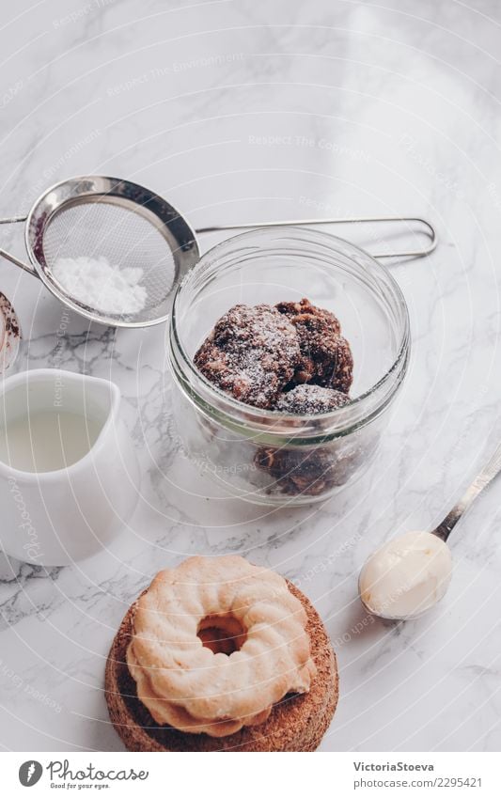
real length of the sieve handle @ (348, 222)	12.3 centimeters
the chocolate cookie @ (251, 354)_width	4.2 centimeters
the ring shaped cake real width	7.6 centimeters
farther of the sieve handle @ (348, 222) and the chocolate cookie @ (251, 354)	the sieve handle
